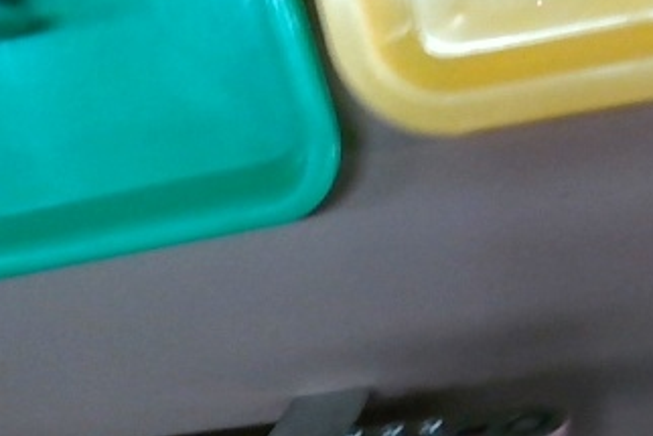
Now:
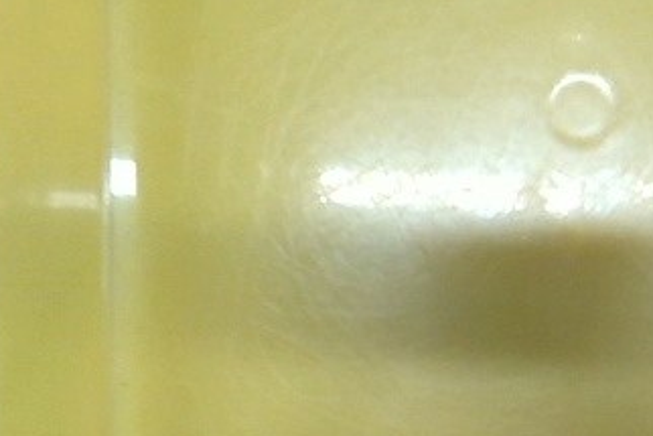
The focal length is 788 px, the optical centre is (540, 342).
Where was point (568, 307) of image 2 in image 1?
out of view
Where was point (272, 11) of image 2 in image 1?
out of view
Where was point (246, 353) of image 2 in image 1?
out of view
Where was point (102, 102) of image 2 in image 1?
out of view
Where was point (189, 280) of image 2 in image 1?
out of view
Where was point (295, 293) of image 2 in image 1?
out of view
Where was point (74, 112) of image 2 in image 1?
out of view
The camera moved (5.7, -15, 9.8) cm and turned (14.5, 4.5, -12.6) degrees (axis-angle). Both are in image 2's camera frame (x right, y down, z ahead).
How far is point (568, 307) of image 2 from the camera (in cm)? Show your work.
In image 1: out of view, so can't triangulate
Estimated depth ~ 18.3 cm
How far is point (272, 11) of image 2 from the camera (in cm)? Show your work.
In image 1: out of view, so can't triangulate
Estimated depth ~ 17.5 cm
